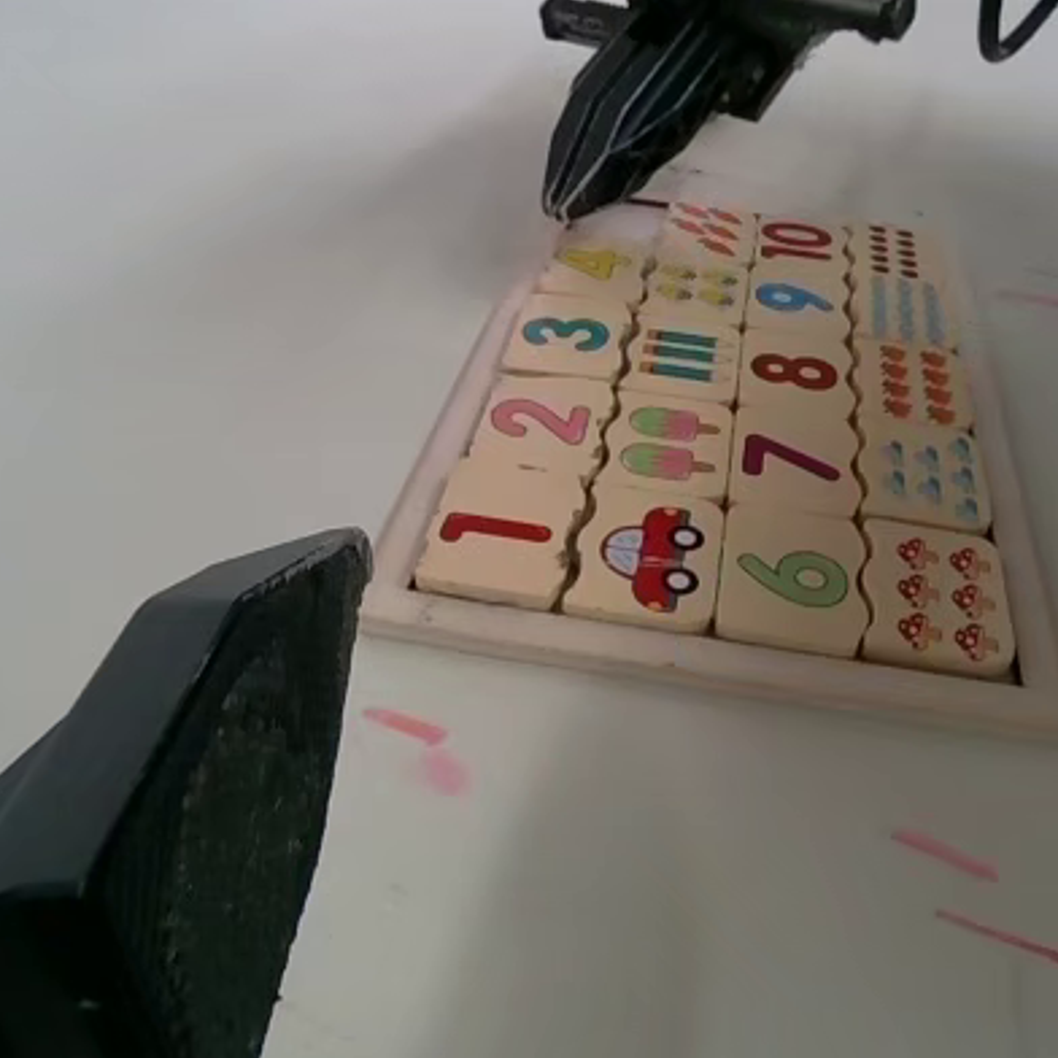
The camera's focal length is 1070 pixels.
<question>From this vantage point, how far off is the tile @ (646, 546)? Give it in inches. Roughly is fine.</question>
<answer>8 in or so.</answer>
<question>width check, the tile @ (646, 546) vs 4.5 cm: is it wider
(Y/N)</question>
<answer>N</answer>
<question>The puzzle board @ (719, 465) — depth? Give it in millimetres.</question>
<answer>I'd say 231 mm.</answer>
